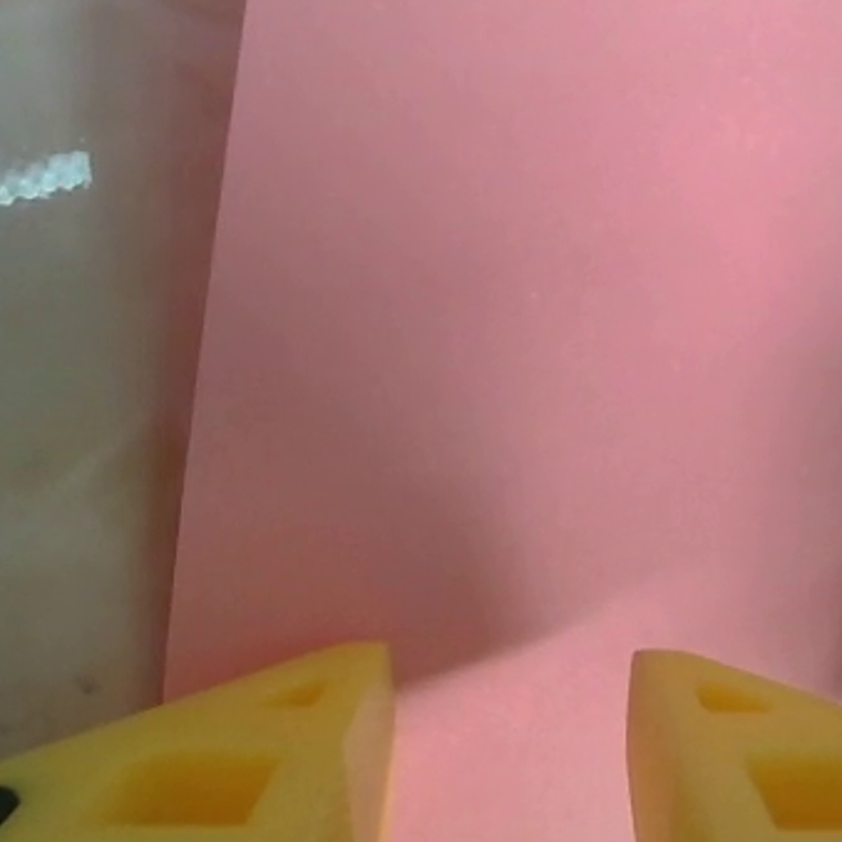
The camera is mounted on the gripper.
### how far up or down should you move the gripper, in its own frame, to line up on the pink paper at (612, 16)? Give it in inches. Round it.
2 up

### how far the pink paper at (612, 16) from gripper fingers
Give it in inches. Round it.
3

